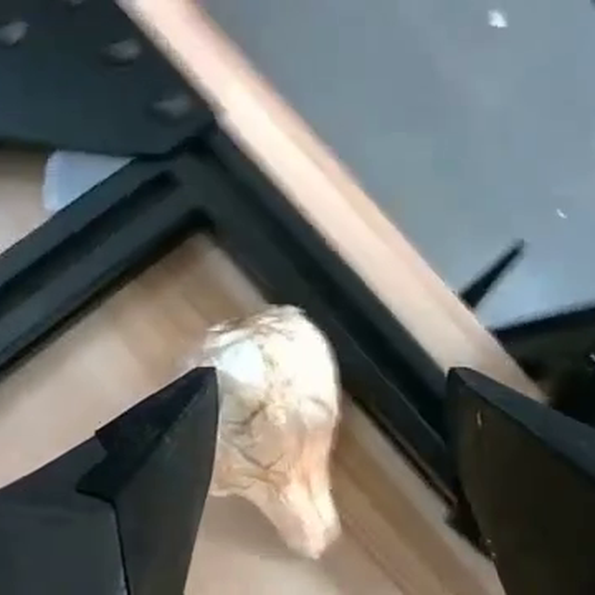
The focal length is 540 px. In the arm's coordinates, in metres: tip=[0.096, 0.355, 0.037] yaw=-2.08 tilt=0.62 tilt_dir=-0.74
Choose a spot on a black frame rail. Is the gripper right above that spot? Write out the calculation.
Black frame rail: at (303, 283)
Going straight down, the gripper lands at: (320, 401)
Gap right in the picture ≈ -0.002 m
Gap up in the picture ≈ 0.034 m
Picture right, in the arm's axes = (cos(yaw), sin(yaw)) = (cos(-2.08), sin(-2.08)) = (-0.487, -0.873)
Picture up, in the arm's axes = (-sin(yaw), cos(yaw)) = (0.873, -0.487)
Move = gap right × picture right + gap up × picture up = -0.002 × (-0.487, -0.873) + 0.034 × (0.873, -0.487) = (0.031, -0.015) m
Target = tip + move = (0.096, 0.355) + (0.031, -0.015) = (0.127, 0.340) m
Length of the move = √(0.031² + (-0.015)²) = 0.034 m
Lined up (within 0.02 m)? 0.034 ≥ 0.02, so no
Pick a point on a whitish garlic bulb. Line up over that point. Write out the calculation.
Whitish garlic bulb: at (273, 412)
Going straight down, the gripper lands at: (320, 401)
Gap right in the picture ≈ -0.012 m
Gap up in the picture ≈ -0.003 m
Picture right, in the arm's axes = (cos(yaw), sin(yaw)) = (cos(-2.08), sin(-2.08)) = (-0.487, -0.873)
Picture up, in the arm's axes = (-sin(yaw), cos(yaw)) = (0.873, -0.487)
Move = gap right × picture right + gap up × picture up = -0.012 × (-0.487, -0.873) + (-0.003) × (0.873, -0.487) = (0.003, 0.012) m
Target = tip + move = (0.096, 0.355) + (0.003, 0.012) = (0.099, 0.367) m
Length of the move = √(0.003² + 0.012²) = 0.012 m
Lined up before the move (within 0.02 m)? 0.012 < 0.02, so yes
